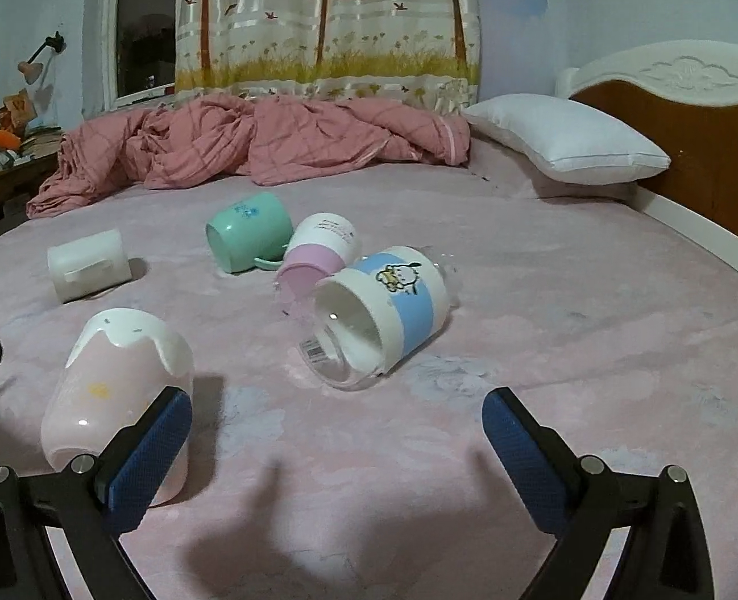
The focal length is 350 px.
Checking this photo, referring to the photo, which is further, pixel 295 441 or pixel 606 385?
pixel 606 385

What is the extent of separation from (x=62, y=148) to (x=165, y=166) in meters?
0.418

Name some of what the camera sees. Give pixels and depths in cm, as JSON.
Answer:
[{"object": "blue cartoon sleeve", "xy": [384, 311], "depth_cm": 23.2}, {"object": "pink mug", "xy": [122, 388], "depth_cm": 13.0}]

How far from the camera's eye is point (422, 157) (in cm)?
110.4

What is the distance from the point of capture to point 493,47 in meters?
1.061

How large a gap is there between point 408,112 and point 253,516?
1181mm

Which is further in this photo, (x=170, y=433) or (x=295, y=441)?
(x=295, y=441)

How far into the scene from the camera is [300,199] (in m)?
0.725

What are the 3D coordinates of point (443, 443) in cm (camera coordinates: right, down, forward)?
(4.5, 8.4, 18.9)

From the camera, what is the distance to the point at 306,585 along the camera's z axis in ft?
0.366

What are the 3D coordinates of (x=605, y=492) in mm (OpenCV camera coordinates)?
(54, 43, 55)

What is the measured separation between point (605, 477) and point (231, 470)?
0.578 feet

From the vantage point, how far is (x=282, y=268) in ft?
0.986

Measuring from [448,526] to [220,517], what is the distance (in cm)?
11.1

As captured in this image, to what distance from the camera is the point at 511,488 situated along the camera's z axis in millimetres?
157

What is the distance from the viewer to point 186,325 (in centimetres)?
30.7

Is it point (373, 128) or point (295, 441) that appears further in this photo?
point (373, 128)

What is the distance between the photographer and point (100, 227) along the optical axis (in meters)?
0.603
